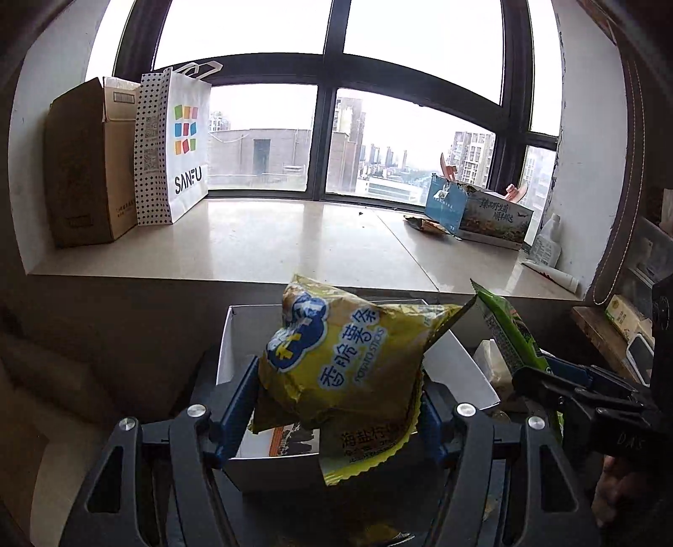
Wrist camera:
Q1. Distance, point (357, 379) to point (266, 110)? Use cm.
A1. 88.9 centimeters

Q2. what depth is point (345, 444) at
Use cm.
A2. 8.8 centimeters

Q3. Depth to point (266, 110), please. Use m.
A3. 0.680 meters

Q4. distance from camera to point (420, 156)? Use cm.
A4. 81.1 centimeters

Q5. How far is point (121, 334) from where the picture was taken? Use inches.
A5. 14.7 inches

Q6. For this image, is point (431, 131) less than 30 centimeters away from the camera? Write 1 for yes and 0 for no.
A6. 0

